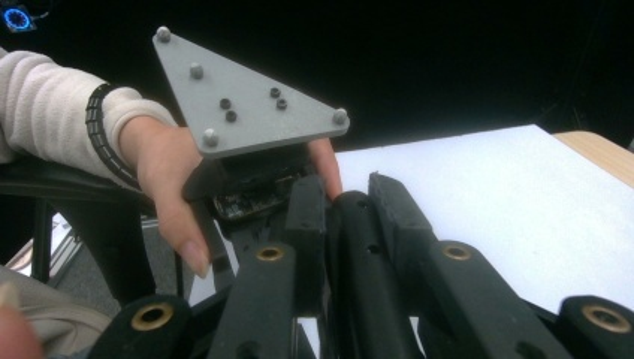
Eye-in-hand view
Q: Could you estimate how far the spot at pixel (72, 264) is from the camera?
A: Roughly 134.8 cm.
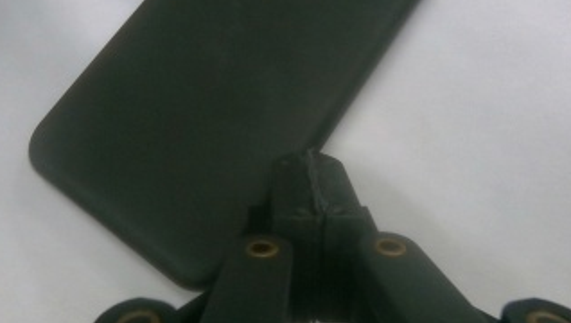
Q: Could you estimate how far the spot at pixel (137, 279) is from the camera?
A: Roughly 10.8 cm.
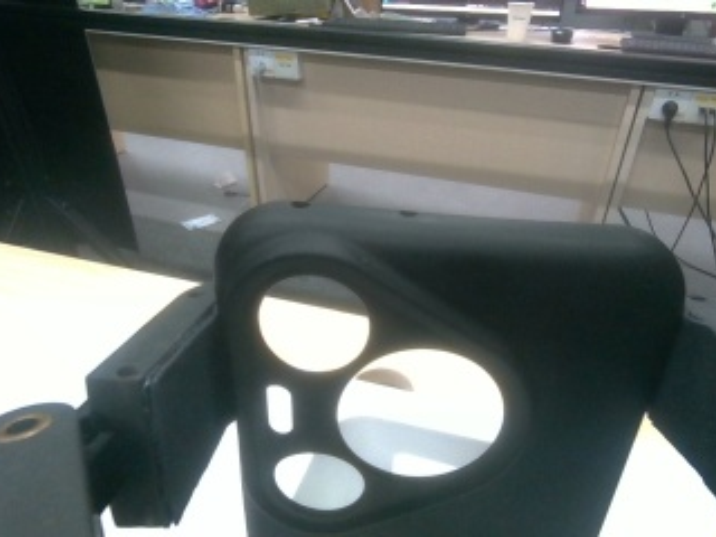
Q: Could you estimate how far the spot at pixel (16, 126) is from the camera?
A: Roughly 134.8 cm.
